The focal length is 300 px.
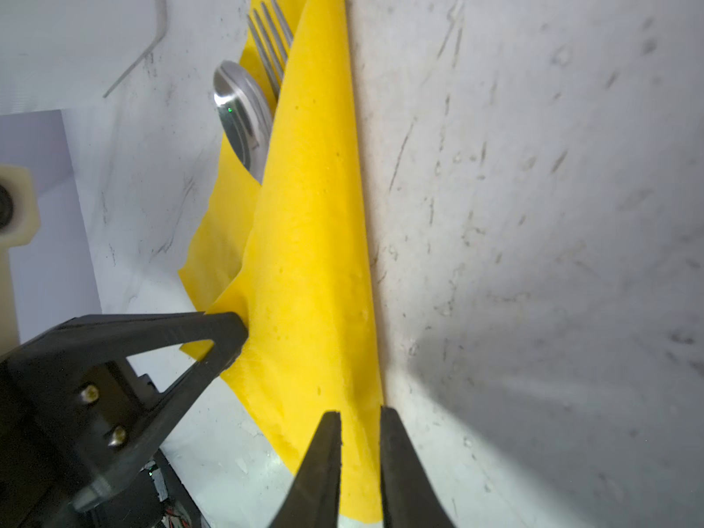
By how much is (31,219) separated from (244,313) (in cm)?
10.1

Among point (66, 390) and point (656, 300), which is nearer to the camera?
point (656, 300)

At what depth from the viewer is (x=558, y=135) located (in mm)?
66

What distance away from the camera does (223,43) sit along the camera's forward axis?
145 mm

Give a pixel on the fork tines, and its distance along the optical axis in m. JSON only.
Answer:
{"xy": [270, 45], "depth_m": 0.113}

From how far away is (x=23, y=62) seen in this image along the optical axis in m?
0.170

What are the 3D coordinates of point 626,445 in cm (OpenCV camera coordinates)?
(6.5, 4.0, 6.9)

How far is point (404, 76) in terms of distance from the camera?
3.43 inches

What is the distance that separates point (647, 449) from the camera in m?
0.067

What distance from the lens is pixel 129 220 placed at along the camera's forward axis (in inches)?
12.25

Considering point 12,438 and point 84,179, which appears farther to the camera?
point 84,179

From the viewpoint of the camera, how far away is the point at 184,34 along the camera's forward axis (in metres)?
0.169

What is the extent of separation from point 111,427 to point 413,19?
0.595ft

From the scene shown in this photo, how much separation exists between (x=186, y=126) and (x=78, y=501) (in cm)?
18.1

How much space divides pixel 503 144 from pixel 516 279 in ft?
0.108

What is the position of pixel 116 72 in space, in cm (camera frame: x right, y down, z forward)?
(-17.7, -13.5, 22.2)

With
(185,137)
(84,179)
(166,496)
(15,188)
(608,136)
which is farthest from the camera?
(84,179)

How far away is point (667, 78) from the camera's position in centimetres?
5.4
